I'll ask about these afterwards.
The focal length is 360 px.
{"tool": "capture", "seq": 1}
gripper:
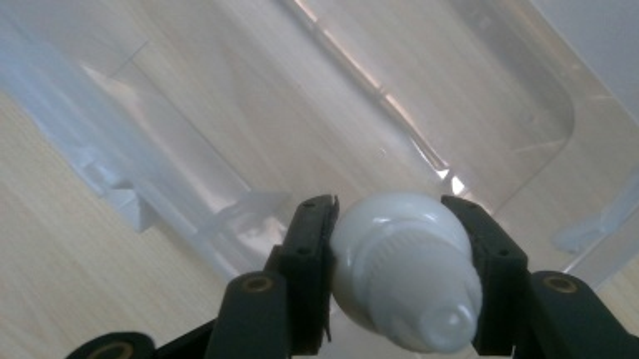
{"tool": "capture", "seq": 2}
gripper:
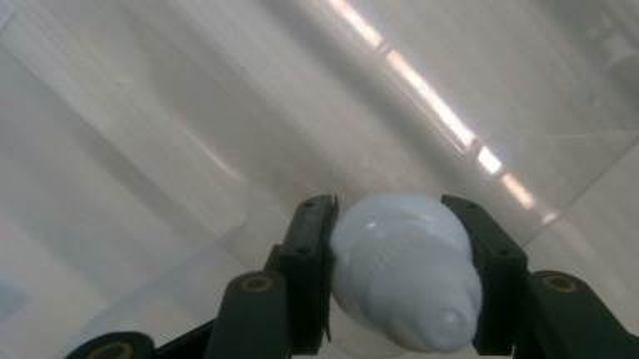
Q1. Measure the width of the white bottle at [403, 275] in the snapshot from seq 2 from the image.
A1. 0.031 metres

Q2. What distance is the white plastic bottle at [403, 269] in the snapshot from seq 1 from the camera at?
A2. 0.067 metres

